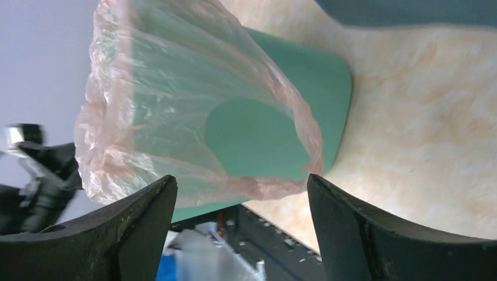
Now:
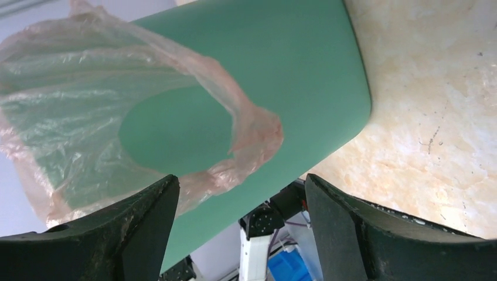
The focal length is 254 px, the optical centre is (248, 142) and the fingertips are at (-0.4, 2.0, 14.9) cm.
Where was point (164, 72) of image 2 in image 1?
[262, 88]
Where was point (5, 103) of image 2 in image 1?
[140, 38]
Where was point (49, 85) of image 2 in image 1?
[181, 45]
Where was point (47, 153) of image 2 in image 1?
[146, 93]
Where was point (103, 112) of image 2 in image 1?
[211, 89]
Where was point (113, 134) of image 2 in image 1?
[207, 109]
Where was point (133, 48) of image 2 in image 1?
[250, 58]
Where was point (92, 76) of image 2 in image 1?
[214, 59]
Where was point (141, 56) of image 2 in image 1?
[251, 65]
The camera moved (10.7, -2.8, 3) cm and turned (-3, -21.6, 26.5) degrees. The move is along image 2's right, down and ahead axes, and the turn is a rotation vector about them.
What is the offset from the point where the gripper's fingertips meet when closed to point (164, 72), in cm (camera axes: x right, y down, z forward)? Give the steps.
Match in image 1: (262, 88)
Lens distortion: small
Corrected for the turn = (262, 88) rotated by (3, 21.6, -26.5) degrees = (329, 46)
Parallax in x = 329 - 164 = 165 px
Pixels from centre = 329 - 248 = 81 px
Depth = (focal length · move right - pixels from centre · move ahead) / parallax = (254 · 10.7 - 81 · 3) / 165 = (2717.8 - 243) / 165 = 2474.8 / 165 = 15.0 cm
Right of the camera = (x - centre x) · depth / focal length = (164 - 248) · 15.0 / 254 = -5.0 cm
Down from the camera = (y - centre y) · depth / focal length = (72 - 142) · 15.0 / 254 = -4.1 cm
From the fingertips = (right, down, depth) - fingertips = (-5.0, -4.1, 15.0) - (-0.4, 2.0, 14.9) = (-4.6, -6.1, 0.1) cm
Is that point where the fingertips would close? no
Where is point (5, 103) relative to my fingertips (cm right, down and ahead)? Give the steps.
Match in image 1: (140, 38)
Lens distortion: small
Corrected for the turn = (140, 38) rotated by (3, 21.6, -26.5) degrees = (204, 68)
Parallax in x = 204 - 5 = 199 px
Pixels from centre = 204 - 248 = -44 px
Depth = (focal length · move right - pixels from centre · move ahead) / parallax = (254 · 10.7 - (-44) · 3) / 199 = (2717.8 - (-132)) / 199 = 2849.8 / 199 = 14.3 cm
Right of the camera ≈ -13.9 cm
Down from the camera ≈ -2.2 cm
From the fingertips = (right, down, depth) - fingertips = (-13.9, -2.2, 14.3) - (-0.4, 2.0, 14.9) = (-13.5, -4.2, -0.6) cm
Is that point where the fingertips would close? no
